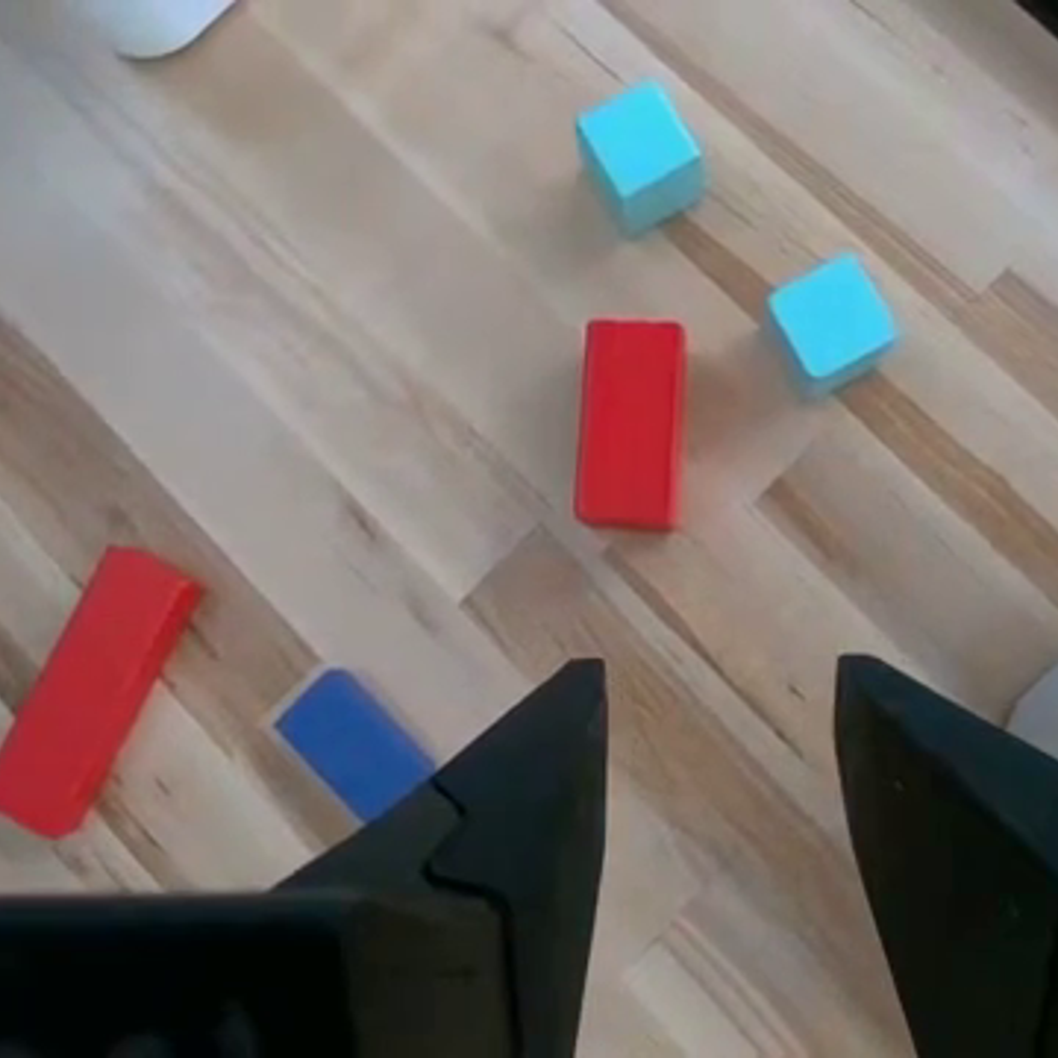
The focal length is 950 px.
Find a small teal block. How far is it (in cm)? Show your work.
Pixel: (639, 148)
Edge pixels: (611, 98), (672, 212)
Span in the image = √((672 - 611)² + (212 - 98)²) = 129 px
True span ≈ 3.9 cm
Distance from the camera = focal length · true span / span in the image = 950 · 3.9 / 129 = 28.7 cm
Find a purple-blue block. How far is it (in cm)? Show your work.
Pixel: (339, 730)
Edge pixels: (320, 777), (386, 714)
Span in the image = √((386 - 320)² + (777 - 714)²) = 91 px
True span ≈ 2.8 cm
Distance from the camera = focal length · true span / span in the image = 950 · 2.8 / 91 = 29.2 cm
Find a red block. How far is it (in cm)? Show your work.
Pixel: (77, 715)
Edge pixels: (21, 822), (158, 558)
Span in the image = √((158 - 21)² + (822 - 558)²) = 297 px
True span ≈ 9.2 cm
Distance from the camera = focal length · true span / span in the image = 950 · 9.2 / 297 = 29.4 cm
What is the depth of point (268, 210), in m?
0.330
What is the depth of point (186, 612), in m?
0.310
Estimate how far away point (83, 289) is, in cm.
33.1
